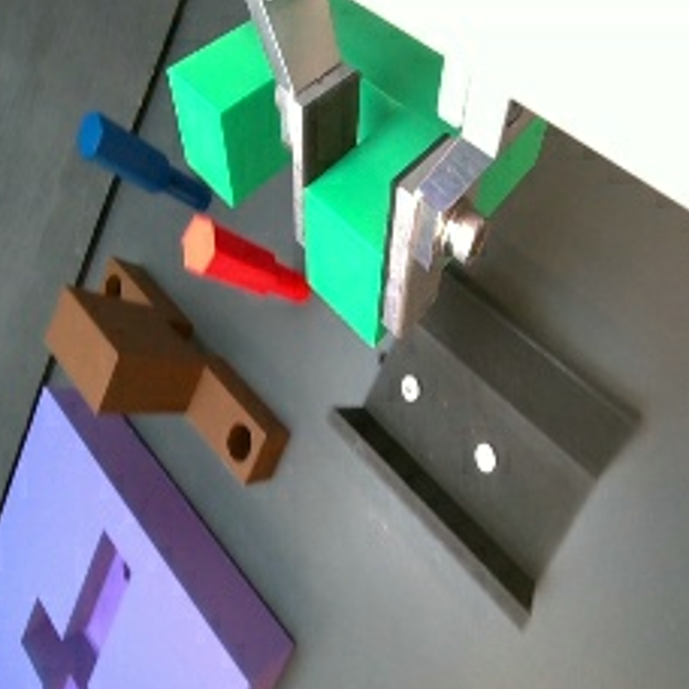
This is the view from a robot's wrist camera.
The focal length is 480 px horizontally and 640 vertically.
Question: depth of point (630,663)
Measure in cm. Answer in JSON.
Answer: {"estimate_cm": 23.3}

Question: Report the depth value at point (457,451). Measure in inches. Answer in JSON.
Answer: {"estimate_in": 10.5}

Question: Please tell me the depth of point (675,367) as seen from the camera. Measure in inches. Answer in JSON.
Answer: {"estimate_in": 9.2}

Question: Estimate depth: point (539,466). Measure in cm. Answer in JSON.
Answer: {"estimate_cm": 24.9}

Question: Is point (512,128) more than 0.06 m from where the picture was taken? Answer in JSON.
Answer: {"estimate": true}

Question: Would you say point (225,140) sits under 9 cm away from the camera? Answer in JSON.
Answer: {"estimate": false}

